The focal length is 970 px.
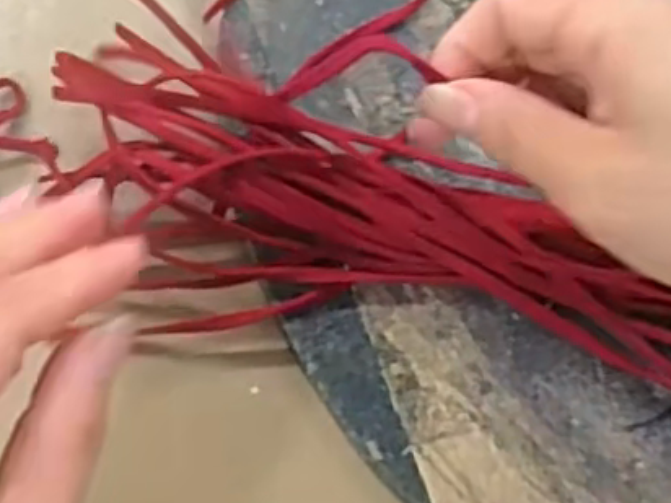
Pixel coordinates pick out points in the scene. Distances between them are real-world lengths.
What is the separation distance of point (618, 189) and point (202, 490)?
0.172m

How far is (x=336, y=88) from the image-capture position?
0.364 m

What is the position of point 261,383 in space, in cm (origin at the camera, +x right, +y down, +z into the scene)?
(-2.6, 4.5, 34.6)

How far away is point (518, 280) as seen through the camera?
0.338 metres

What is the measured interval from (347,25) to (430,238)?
9.7 centimetres

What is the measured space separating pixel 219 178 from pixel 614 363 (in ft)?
0.486

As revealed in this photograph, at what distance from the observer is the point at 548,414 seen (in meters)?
0.340

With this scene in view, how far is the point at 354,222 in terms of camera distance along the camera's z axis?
13.30 inches

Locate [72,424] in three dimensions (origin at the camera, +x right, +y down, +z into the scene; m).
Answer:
(-0.055, 0.036, 0.205)

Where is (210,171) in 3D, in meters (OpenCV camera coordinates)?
(-0.042, -0.027, 0.321)

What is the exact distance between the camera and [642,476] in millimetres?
338

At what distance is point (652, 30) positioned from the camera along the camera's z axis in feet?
0.782

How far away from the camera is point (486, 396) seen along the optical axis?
338mm

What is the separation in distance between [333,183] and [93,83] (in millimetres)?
92

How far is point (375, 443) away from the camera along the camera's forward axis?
0.330 meters

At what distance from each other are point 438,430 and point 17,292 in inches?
6.92

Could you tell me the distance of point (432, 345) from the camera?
34.1 centimetres

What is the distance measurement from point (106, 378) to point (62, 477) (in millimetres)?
23
